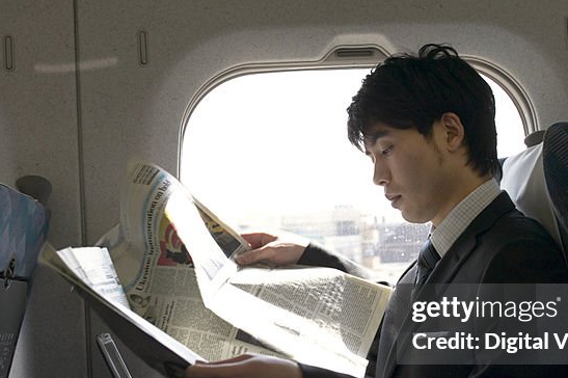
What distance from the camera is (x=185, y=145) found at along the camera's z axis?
2757mm

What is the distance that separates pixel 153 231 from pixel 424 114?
2.28 feet

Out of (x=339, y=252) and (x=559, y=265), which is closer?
(x=559, y=265)

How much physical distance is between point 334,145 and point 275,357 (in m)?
1.47

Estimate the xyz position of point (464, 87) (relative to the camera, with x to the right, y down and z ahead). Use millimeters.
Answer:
(425, -238, 1985)

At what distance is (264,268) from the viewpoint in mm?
2381

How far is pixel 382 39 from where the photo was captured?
9.05 ft

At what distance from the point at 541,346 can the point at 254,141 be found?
4.89ft

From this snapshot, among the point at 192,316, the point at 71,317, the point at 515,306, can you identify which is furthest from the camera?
the point at 71,317

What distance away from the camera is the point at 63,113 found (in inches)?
105

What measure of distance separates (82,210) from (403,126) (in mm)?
1158

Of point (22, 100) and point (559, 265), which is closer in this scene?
point (559, 265)

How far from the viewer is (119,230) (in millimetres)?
2083

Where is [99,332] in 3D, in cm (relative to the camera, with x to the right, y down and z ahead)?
(-58, 45, 264)

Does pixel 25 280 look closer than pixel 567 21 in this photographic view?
Yes

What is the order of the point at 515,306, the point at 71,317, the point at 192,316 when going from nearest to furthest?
the point at 515,306 < the point at 192,316 < the point at 71,317

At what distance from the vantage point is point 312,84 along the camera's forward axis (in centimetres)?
283

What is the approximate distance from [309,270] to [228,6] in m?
0.95

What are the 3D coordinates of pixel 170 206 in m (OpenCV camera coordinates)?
(-0.27, 0.04, 2.04)

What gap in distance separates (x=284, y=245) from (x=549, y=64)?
1.07 meters

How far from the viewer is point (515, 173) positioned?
2.07 meters

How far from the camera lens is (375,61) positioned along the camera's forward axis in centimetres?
278

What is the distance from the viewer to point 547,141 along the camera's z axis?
4.70 feet
